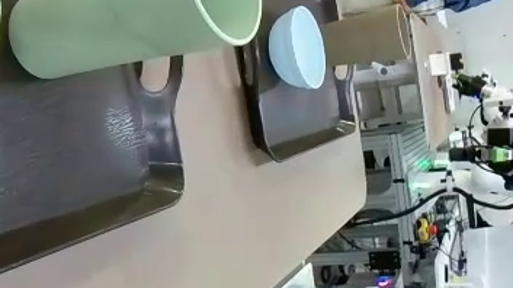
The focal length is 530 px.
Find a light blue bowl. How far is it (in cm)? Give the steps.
Pixel: (294, 41)
Edges: (291, 10), (301, 88)
Apparent span = sqrt((301 - 291)^2 + (88 - 10)^2) = 79 px
Physical span ≈ 11.5 cm
Depth = focal length * physical span / apparent span = 530 * 11.5 / 79 = 77.2 cm
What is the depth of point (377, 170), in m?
3.052
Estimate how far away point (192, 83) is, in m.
0.634
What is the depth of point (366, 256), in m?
3.230
